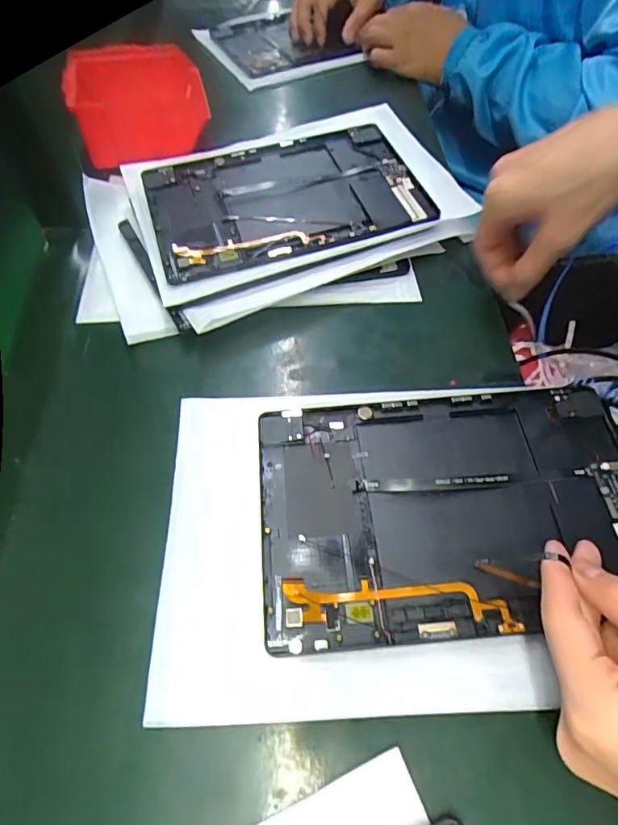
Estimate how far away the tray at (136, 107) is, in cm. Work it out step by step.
Endpoints: (65, 104), (209, 105)
Actual size ≈ 14.5 cm
Apparent size = √((209 − 65)² + (105 − 104)²) = 144 px
Focal length ≈ 500 px
Distance from the camera = focal length × actual size ÷ apparent size = 500 × 14.5 ÷ 144 = 50.3 cm
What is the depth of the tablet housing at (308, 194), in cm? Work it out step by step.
Endpoints: (153, 229), (409, 169)
Actual size ≈ 23.5 cm
Apparent size = √((409 − 153)² + (229 − 169)²) = 263 px
Distance from the camera = focal length × actual size ÷ apparent size = 500 × 23.5 ÷ 263 = 44.7 cm
